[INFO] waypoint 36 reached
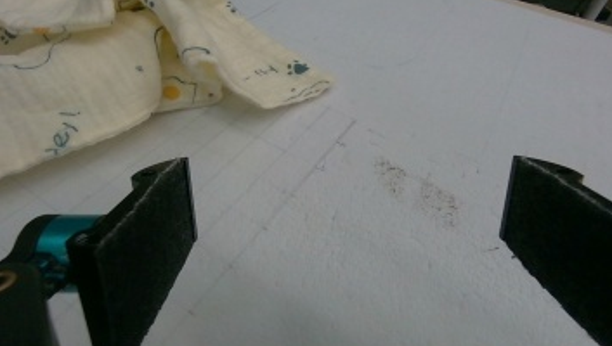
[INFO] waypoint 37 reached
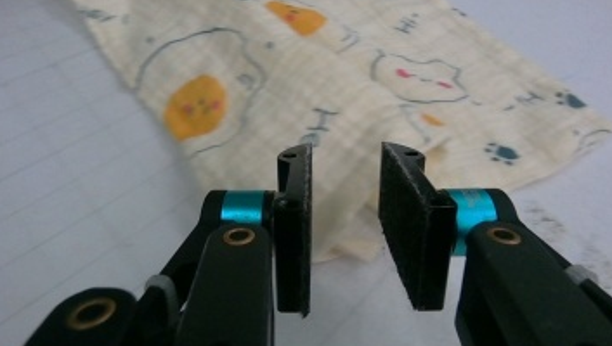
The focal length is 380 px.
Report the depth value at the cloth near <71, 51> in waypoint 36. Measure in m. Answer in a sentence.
The camera is separated from the cloth near <71, 51> in waypoint 36 by 0.197 metres.
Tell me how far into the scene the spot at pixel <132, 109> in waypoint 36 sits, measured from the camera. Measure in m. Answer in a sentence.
The distance from the camera to the spot at pixel <132, 109> in waypoint 36 is 0.196 metres.
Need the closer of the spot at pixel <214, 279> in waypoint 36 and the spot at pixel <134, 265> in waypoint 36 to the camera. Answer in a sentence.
In the comparison between the spot at pixel <214, 279> in waypoint 36 and the spot at pixel <134, 265> in waypoint 36, the closer to the camera is the spot at pixel <134, 265> in waypoint 36.
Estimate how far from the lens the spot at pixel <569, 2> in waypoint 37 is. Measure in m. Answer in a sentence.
From the look of it, the spot at pixel <569, 2> in waypoint 37 is 0.289 metres from the camera.
